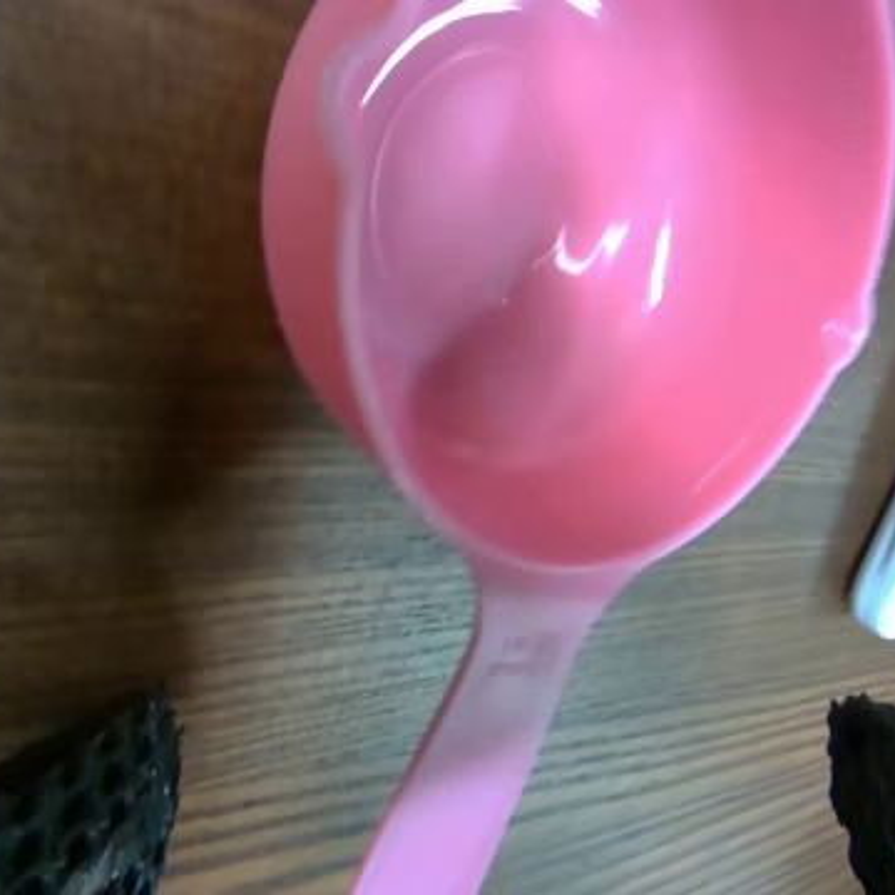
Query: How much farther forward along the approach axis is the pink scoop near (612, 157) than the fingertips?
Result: ~3.9 cm
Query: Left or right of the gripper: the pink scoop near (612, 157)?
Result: Right
